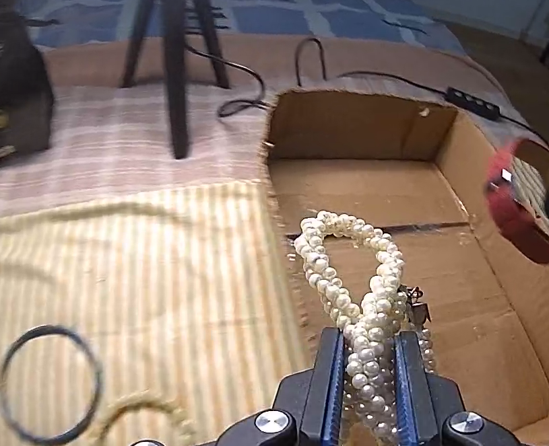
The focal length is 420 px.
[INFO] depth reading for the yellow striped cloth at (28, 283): 9 inches
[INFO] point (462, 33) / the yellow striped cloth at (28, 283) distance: 74 inches
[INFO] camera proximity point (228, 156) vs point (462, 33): point (228, 156)
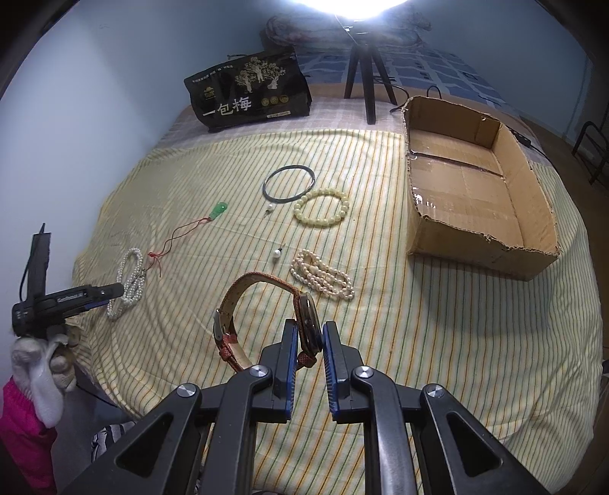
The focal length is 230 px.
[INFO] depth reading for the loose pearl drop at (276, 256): 10 inches
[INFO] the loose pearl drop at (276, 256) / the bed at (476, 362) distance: 9 inches
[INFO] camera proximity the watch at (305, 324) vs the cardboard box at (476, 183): the watch
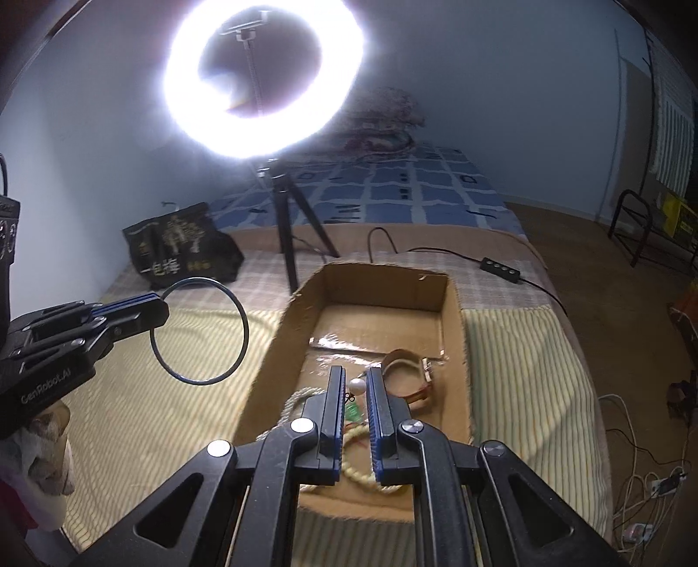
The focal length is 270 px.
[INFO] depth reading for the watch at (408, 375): 11 inches
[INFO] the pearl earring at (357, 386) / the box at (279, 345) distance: 3 inches
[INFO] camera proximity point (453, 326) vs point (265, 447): point (265, 447)
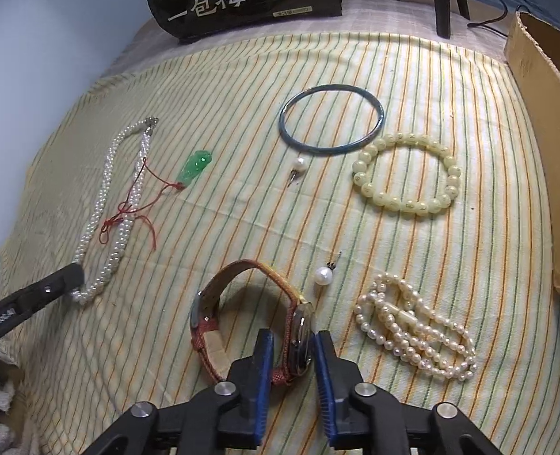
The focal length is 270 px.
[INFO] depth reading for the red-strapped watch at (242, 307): 5 inches
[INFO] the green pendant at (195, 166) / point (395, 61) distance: 7 inches
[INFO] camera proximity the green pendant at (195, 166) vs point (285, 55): the green pendant at (195, 166)
